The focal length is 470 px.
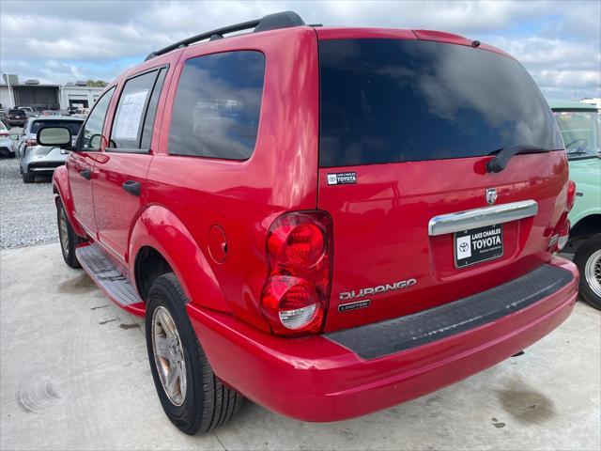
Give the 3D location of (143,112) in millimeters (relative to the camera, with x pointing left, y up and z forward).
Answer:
(979, 704, 2943)

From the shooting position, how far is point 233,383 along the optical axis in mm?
2014

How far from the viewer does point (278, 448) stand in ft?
8.08

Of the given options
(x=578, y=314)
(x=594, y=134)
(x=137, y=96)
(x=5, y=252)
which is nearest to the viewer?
(x=137, y=96)

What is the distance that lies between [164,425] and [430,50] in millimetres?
2402

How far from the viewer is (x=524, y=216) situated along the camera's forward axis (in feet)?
7.73

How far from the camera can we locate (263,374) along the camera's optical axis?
1.82 metres

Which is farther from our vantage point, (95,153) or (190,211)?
(95,153)

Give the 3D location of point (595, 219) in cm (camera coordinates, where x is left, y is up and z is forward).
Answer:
(-274, 6, 439)

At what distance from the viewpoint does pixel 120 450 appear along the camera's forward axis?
2.45 m

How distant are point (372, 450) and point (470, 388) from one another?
906 millimetres

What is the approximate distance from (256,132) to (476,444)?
6.43 ft

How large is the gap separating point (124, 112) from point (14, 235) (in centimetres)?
489

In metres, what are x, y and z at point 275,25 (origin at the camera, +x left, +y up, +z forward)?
(0.12, 0.95, 2.25)

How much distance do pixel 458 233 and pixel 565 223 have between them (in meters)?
1.08

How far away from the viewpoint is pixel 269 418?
270 cm

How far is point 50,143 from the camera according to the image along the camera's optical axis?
166 inches

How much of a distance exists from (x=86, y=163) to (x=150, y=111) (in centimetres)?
130

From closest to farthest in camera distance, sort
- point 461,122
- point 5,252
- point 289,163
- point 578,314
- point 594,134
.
point 289,163 < point 461,122 < point 578,314 < point 594,134 < point 5,252

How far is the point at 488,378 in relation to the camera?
3111 mm

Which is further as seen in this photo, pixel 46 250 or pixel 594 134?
pixel 46 250

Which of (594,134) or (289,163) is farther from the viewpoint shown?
(594,134)

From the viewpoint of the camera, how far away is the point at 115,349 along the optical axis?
137 inches
